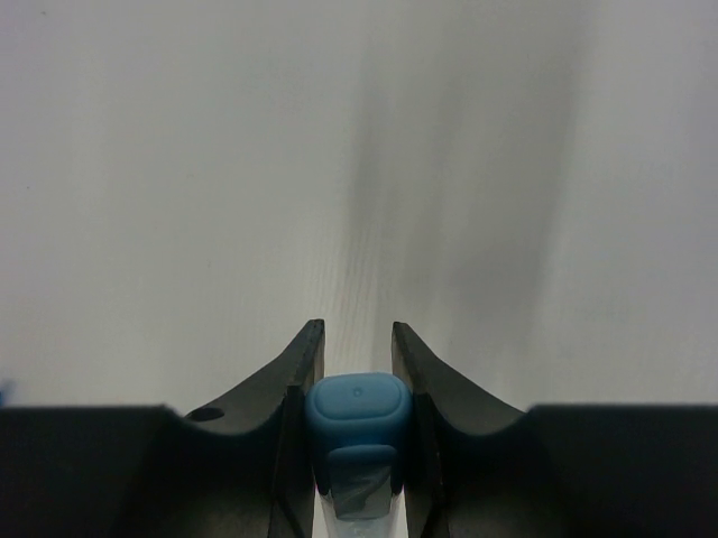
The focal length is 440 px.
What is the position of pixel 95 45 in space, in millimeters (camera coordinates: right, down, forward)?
(-134, -115, 218)

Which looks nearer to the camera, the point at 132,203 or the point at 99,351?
the point at 132,203

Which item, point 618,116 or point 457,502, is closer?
point 457,502

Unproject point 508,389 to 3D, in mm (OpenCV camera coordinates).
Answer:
(61, 49, 184)

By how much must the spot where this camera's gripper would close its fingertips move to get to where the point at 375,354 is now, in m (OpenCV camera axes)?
(0.007, 0.017, 0.050)

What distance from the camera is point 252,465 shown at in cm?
5.1

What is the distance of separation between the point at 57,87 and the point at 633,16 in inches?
10.50

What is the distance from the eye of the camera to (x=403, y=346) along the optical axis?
0.116 metres

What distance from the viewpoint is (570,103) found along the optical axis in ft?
0.531

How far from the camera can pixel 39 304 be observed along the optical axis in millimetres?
256

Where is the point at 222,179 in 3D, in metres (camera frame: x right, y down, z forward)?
(-0.067, -0.045, 0.209)

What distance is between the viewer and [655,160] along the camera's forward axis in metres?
0.157

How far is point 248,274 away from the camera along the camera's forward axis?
21.2cm

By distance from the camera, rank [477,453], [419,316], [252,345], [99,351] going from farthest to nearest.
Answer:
1. [99,351]
2. [252,345]
3. [419,316]
4. [477,453]

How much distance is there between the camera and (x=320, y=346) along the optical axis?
123 mm

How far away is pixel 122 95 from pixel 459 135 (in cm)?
16.8

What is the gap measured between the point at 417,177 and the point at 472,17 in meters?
0.064

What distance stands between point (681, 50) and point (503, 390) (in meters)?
0.141

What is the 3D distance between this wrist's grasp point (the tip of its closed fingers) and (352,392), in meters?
0.059

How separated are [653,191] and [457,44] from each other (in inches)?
3.62

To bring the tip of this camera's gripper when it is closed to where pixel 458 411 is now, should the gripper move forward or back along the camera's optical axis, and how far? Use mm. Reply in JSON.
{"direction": "back", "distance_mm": 75}

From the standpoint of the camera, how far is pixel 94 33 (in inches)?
8.55

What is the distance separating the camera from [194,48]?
7.97 inches

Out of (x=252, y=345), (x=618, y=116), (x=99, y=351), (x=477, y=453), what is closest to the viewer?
(x=477, y=453)

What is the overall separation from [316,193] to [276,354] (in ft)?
0.265

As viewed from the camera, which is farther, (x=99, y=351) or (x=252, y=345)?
(x=99, y=351)

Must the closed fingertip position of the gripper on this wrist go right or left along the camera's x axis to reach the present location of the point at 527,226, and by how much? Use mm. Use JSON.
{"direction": "right", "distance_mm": 67}
